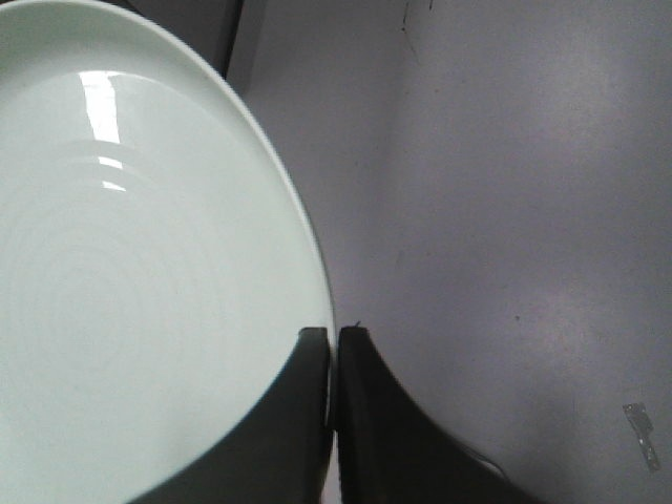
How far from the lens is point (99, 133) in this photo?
0.155 m

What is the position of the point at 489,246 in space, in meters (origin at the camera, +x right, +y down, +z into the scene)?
(0.332, 0.026, 1.107)

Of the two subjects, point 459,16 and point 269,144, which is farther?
point 459,16

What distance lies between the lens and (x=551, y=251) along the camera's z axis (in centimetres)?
105.4

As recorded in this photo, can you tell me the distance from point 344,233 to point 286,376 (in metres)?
1.163

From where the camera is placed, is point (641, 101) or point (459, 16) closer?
point (641, 101)

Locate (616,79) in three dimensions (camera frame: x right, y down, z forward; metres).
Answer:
(0.597, -0.328, 1.103)

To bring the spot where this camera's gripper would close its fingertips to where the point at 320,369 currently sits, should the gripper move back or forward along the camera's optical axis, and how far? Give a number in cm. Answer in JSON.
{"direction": "back", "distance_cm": 2.6}

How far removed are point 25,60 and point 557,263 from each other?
1.043m

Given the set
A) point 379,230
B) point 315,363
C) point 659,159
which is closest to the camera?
point 315,363

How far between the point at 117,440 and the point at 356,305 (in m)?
1.051

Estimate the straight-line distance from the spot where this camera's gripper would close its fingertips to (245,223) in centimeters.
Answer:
4.6

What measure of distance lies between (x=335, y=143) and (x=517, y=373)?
704 mm

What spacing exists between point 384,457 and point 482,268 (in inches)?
42.39

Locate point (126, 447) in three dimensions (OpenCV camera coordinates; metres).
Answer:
(-0.060, 0.062, 0.151)

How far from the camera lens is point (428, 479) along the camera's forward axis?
0.206 feet

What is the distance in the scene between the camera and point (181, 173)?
0.481 feet

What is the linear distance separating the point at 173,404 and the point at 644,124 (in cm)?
116.4

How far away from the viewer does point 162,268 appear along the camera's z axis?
5.86 inches

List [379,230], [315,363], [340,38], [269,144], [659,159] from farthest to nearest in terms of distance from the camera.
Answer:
[340,38] > [379,230] > [659,159] > [269,144] > [315,363]

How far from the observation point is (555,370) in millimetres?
996

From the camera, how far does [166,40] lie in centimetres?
13.8

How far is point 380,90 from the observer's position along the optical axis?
1343mm

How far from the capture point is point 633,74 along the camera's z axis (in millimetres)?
1096

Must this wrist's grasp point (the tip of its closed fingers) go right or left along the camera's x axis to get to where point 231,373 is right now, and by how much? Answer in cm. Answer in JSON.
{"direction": "left", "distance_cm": 2.8}

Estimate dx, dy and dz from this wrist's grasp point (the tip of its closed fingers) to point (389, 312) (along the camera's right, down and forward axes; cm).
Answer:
(12.2, 14.5, 103.7)

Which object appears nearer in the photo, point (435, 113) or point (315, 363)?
point (315, 363)
